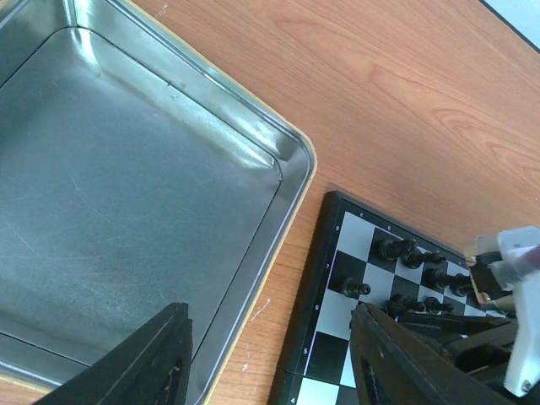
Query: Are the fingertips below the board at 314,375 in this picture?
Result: no
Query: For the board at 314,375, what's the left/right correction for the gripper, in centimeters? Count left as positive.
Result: -3.2
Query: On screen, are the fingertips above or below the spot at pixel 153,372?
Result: above
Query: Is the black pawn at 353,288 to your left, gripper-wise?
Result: no
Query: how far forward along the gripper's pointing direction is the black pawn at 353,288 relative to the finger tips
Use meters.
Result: 0.128
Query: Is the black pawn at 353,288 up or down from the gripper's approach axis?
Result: down
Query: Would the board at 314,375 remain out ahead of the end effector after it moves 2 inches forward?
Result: yes
